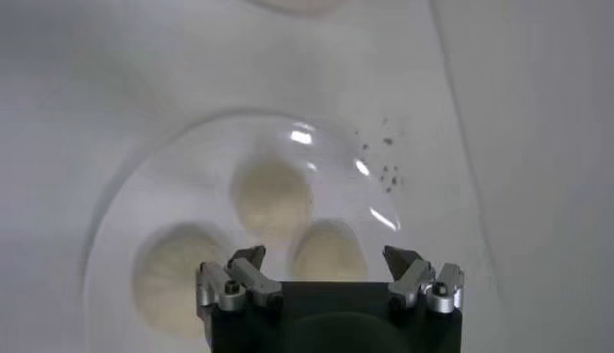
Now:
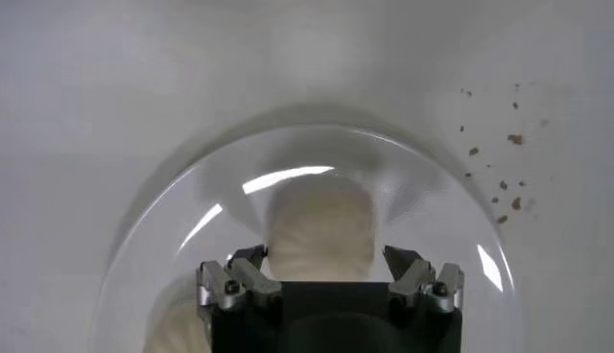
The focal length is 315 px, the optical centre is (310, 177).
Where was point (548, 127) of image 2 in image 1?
[405, 134]
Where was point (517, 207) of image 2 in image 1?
[395, 182]
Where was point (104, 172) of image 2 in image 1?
[94, 148]
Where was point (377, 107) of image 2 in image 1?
[303, 116]
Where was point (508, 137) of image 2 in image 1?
[384, 139]
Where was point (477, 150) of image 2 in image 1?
[367, 146]
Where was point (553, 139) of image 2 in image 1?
[409, 142]
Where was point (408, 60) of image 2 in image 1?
[319, 89]
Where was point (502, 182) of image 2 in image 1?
[385, 167]
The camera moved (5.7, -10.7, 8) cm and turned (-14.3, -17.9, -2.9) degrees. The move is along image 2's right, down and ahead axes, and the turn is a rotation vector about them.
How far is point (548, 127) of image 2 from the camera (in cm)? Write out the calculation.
Same point in image 1: (405, 134)
Lens distortion: small
With the camera's turn undone = (405, 134) rotated by (14.3, 17.9, 2.9) degrees = (546, 42)
Parallax in y = 42 − 127 = -85 px
Pixels from centre = 42 − 177 = -135 px
Depth = (focal length × move down − pixels from centre × move ahead) / parallax = (315 × (-10.7) − (-135) × 8) / (-85) = (-3370.5 − (-1080)) / (-85) = -2290.5 / (-85) = 26.9 cm
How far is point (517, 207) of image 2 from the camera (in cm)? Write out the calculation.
Same point in image 1: (395, 182)
Lens distortion: small
With the camera's turn undone = (395, 182) rotated by (14.3, 17.9, 2.9) degrees = (521, 104)
Parallax in y = 104 − 207 = -103 px
Pixels from centre = 104 − 177 = -73 px
Depth = (focal length × move down − pixels from centre × move ahead) / parallax = (315 × (-10.7) − (-73) × 8) / (-103) = (-3370.5 − (-584)) / (-103) = -2786.5 / (-103) = 27.1 cm
